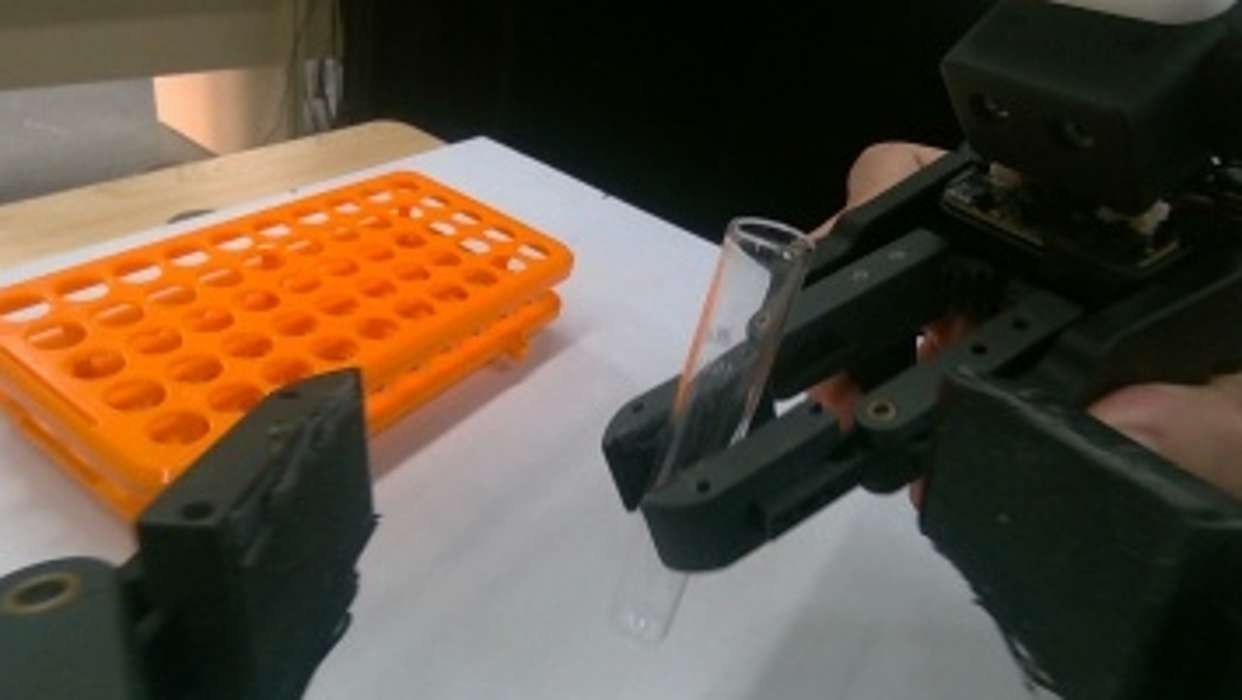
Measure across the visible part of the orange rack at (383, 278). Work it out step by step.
Actual size ≈ 24.8 cm
Edges: (11, 419), (563, 249)
Size in pixels = √((563 - 11)² + (419 - 249)²) = 578 px
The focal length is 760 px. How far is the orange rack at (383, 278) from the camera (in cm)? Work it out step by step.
Depth = focal length × actual size / size in pixels = 760 × 24.8 / 578 = 32.6 cm
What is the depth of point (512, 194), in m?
0.559
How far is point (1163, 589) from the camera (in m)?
0.064
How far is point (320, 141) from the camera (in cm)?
61.1
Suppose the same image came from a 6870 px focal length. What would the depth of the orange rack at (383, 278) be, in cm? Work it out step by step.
Depth = focal length × actual size / size in pixels = 6870 × 24.8 / 578 = 294.8 cm
